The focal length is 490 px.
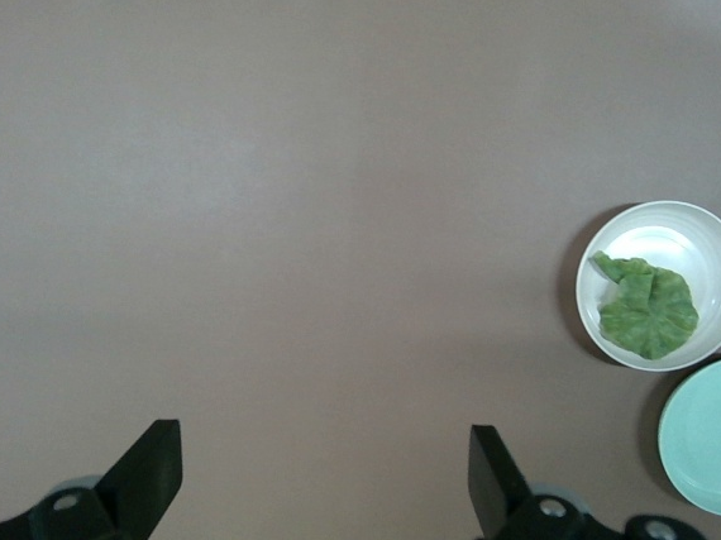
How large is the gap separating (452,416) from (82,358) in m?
0.46

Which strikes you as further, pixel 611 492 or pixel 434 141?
pixel 611 492

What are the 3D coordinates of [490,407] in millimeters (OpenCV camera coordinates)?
(158, 168, 600)

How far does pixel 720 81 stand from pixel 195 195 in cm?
62.4

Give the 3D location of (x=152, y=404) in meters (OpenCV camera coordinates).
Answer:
(-0.256, 0.165, 0.600)

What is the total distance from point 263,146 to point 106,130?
186mm

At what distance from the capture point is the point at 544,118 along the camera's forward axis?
1.858ft

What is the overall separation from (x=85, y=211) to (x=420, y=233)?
40.0cm

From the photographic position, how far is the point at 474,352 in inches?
23.38

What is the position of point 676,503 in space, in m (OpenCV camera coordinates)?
(0.392, 0.291, 0.610)

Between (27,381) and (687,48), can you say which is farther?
(27,381)

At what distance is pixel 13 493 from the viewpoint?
2.009ft

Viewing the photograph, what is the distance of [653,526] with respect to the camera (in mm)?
98

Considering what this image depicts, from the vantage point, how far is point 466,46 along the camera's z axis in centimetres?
55.8

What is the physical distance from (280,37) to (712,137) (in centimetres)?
51.6

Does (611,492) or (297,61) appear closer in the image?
(297,61)

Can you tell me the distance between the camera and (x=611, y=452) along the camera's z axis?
60.5cm

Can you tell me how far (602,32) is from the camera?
55.6 cm

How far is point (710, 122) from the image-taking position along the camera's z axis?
56.6 centimetres

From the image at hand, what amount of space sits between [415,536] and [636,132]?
55.8cm

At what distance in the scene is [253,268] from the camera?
23.00 inches
